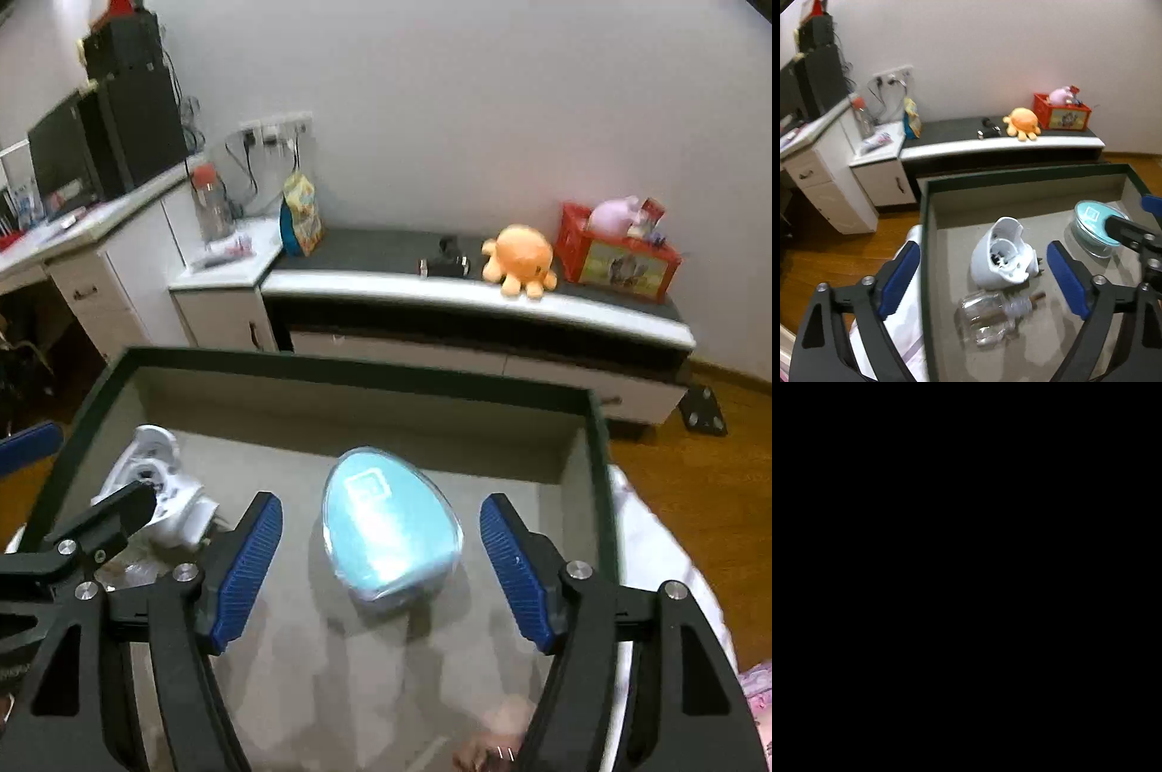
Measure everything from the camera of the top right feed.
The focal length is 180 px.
Camera-to-pixel (x=1111, y=130) range? Measure in cm.
=> About 117.1 centimeters.
What's the spatial distance between pixel (x=1049, y=339) and pixel (x=1021, y=115)? Measure in cm.
=> About 89.0 centimeters.
So how far away from us is the white broken shell at (x=1004, y=252) in this picture? Measure in cm.
=> About 14.0 centimeters.
What is the true 3D distance from the white broken shell at (x=1004, y=252) to pixel (x=1111, y=130)? Measure in cm.
=> About 168.6 centimeters.
At what distance from the camera does pixel (x=940, y=290) appear? Measure in cm.
=> About 14.9 centimeters.
what depth is pixel (x=1030, y=231) at
Measure in cm.
=> About 19.0 centimeters.
For pixel (x=1021, y=115) and pixel (x=913, y=200), which is farther from the camera?
=> Pixel (x=913, y=200).
